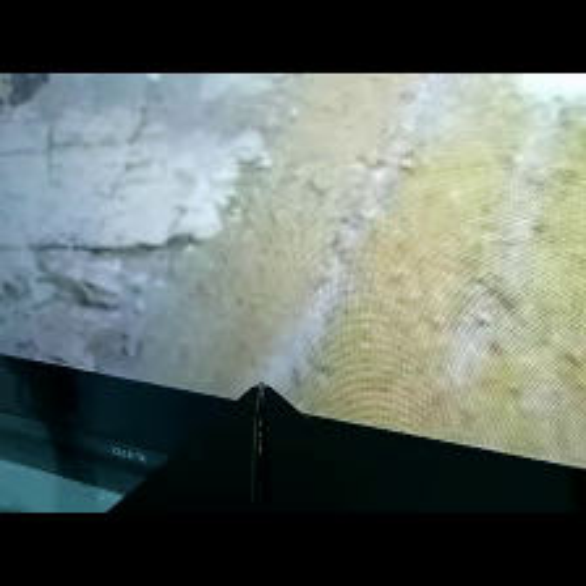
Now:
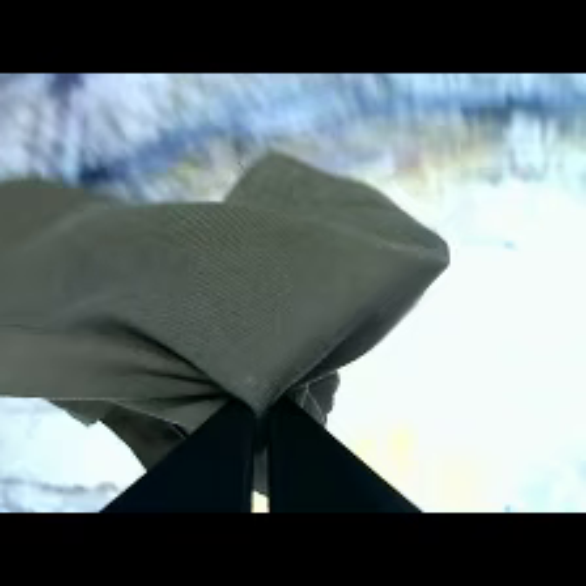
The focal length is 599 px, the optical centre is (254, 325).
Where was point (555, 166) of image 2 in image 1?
out of view
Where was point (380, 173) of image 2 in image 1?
out of view
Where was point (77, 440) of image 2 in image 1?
[104, 214]
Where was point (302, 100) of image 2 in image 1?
out of view
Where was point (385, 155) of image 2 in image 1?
out of view
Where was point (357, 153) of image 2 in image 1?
out of view
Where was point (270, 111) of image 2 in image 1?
out of view
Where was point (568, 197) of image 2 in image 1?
out of view
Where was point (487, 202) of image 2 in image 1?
out of view
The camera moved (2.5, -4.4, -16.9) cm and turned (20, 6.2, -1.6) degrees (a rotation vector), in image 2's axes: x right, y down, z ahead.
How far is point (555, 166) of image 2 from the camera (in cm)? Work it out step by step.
In image 1: out of view, so can't triangulate
Depth by eye: about 41.8 cm
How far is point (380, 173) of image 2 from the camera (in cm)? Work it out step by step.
In image 1: out of view, so can't triangulate
Depth by eye: about 46.3 cm
